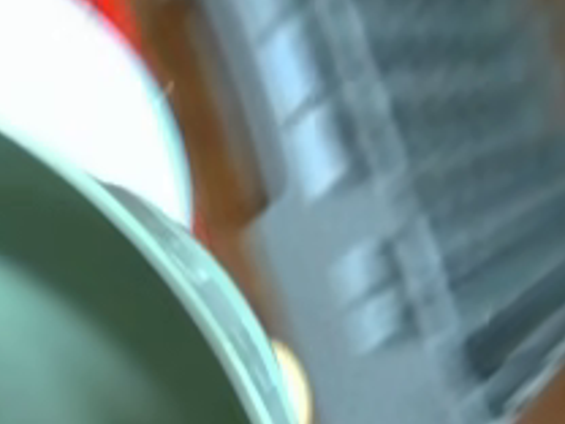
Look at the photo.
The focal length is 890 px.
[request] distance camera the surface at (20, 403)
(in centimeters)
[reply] 14.0 centimeters
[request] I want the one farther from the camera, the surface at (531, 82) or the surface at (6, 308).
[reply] the surface at (531, 82)
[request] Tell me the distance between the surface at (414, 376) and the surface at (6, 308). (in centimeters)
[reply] 38.6 centimeters
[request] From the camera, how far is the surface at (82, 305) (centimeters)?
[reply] 13.6 centimeters
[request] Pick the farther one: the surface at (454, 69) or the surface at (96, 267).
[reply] the surface at (454, 69)
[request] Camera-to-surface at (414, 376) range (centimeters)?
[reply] 49.8 centimeters
